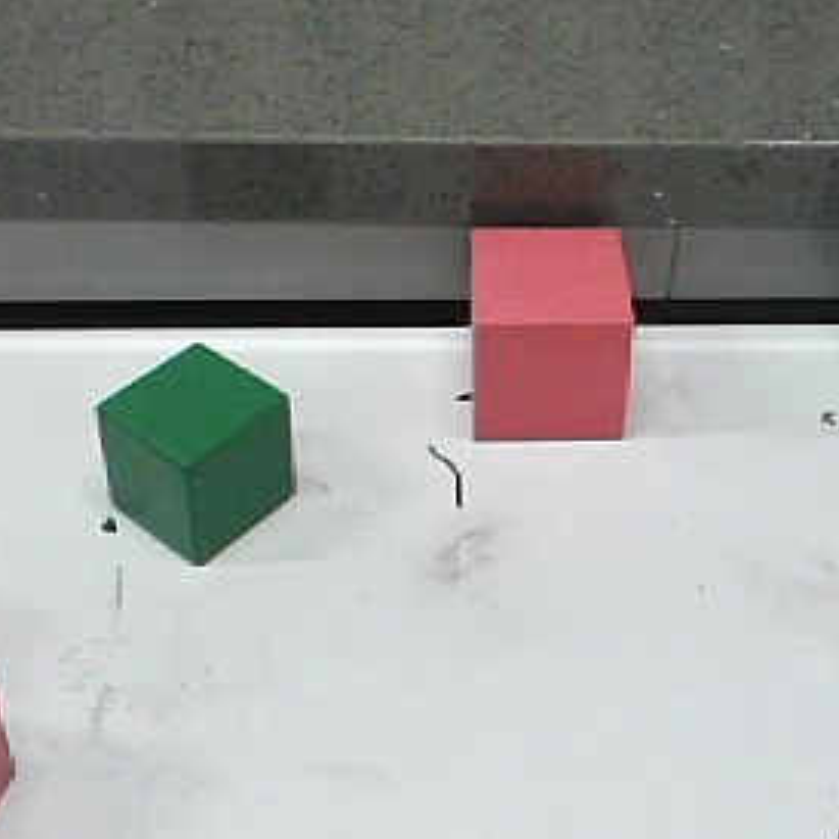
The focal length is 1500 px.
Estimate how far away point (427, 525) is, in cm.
54.5
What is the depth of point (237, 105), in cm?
59.7
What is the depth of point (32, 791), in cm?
45.2
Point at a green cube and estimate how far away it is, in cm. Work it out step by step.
Pixel: (194, 436)
Edges: (118, 508), (275, 390)
Span in pixels = sqrt((275 - 118)^2 + (508 - 390)^2) = 196 px
True span: about 7.2 cm
Depth = focal length * true span / span in pixels = 1500 * 7.2 / 196 = 55.1 cm
